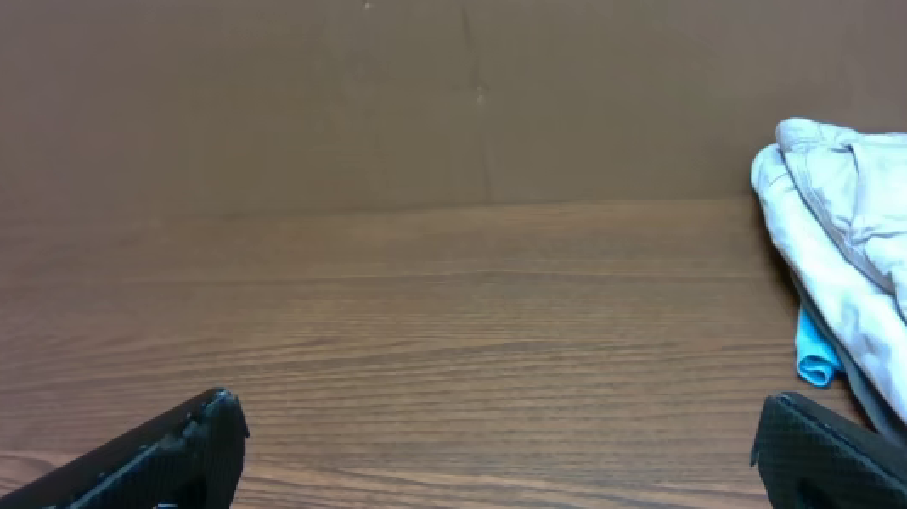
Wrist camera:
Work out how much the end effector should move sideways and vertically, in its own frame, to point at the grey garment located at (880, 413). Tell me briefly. Go 20.2 cm to the right and 14.3 cm down.
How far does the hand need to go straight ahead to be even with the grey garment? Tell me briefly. 15.0 cm or so.
